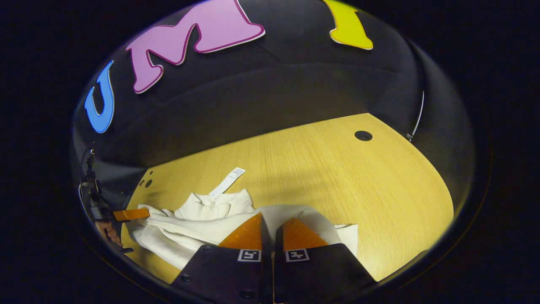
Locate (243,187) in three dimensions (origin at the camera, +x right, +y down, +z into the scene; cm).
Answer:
(-6.3, 8.4, 30.8)

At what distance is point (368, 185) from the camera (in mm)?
220

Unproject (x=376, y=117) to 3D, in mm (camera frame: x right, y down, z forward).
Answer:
(458, -188, 435)

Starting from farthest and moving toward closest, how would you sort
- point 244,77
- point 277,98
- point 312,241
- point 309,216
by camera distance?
point 277,98 → point 244,77 → point 309,216 → point 312,241

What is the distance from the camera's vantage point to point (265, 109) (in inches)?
14.87

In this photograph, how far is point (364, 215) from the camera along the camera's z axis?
17.4 cm

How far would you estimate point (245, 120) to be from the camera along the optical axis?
40.3 cm

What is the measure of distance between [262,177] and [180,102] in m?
0.320

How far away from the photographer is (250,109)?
0.370 m

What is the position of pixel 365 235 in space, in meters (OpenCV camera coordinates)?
(0.156, 0.149, 0.143)

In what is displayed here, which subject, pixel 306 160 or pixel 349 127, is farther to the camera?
pixel 349 127

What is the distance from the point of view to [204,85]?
0.888 feet

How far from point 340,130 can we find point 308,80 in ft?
0.662

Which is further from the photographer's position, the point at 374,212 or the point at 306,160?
the point at 306,160

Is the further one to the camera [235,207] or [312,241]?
[235,207]

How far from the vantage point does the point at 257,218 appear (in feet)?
0.416

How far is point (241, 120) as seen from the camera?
0.396 metres

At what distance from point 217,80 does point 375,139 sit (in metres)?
0.469

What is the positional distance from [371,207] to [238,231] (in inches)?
9.00

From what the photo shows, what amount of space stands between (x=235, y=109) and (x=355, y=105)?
423 millimetres

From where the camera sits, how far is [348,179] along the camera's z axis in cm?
24.9

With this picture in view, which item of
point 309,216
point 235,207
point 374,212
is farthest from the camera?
point 235,207

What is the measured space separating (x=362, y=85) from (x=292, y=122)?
305 mm
